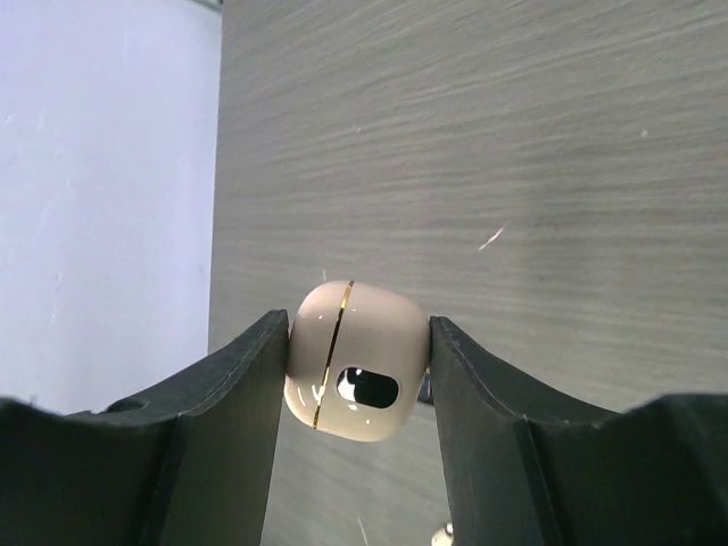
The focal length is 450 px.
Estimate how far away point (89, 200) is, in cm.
56.6
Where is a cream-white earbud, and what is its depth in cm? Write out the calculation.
Pixel: (360, 336)
Edges: (291, 342), (420, 380)
Span in the image = sqrt((420 - 291)^2 + (380 - 342)^2) = 134 px
True span ≈ 4.1 cm
Distance from the camera = focal length * true span / span in the image = 450 * 4.1 / 134 = 13.8 cm
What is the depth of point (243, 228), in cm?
55.7
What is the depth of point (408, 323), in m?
0.131
